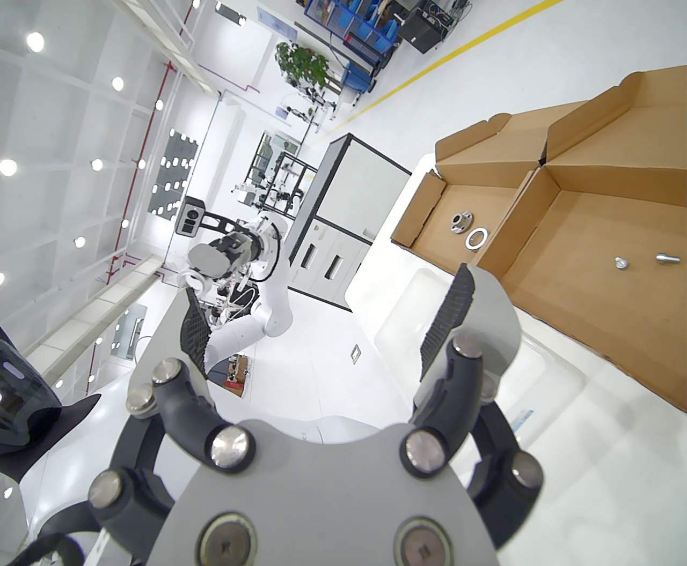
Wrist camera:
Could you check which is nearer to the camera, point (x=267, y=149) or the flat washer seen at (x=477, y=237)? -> flat washer seen at (x=477, y=237)
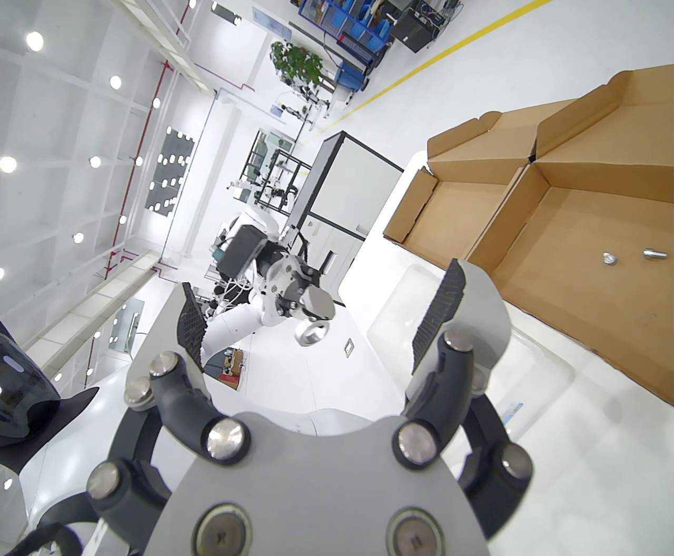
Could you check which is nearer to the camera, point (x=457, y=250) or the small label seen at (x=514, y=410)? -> small label seen at (x=514, y=410)
